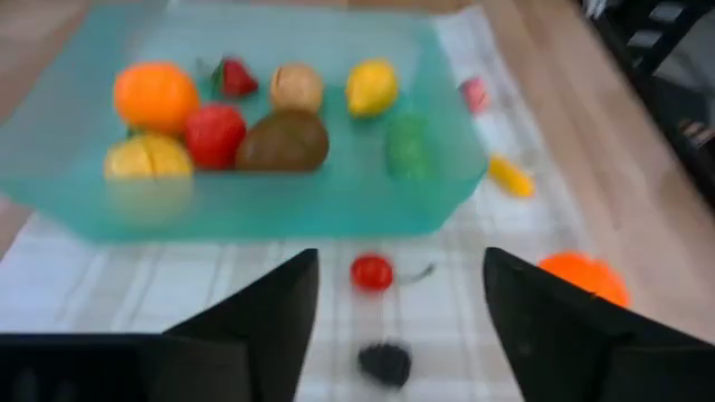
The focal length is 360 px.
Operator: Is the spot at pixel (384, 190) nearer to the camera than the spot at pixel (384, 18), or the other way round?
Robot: The spot at pixel (384, 190)
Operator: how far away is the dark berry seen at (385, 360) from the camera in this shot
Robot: 0.182 m
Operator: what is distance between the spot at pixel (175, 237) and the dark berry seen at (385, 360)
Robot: 0.146 m
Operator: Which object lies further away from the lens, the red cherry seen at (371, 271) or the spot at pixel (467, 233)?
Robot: The spot at pixel (467, 233)
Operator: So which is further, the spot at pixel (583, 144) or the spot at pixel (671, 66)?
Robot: The spot at pixel (671, 66)
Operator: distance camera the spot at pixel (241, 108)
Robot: 0.305 m
